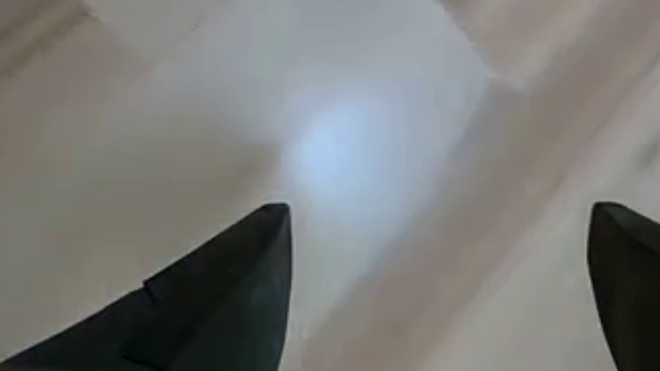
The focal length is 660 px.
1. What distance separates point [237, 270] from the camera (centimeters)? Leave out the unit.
8.1
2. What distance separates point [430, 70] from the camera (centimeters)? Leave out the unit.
20.0
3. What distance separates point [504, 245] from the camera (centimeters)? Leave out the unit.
21.4
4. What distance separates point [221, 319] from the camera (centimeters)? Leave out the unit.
7.5
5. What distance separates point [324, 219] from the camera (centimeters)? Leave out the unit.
19.2
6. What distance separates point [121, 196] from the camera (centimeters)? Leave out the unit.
17.4
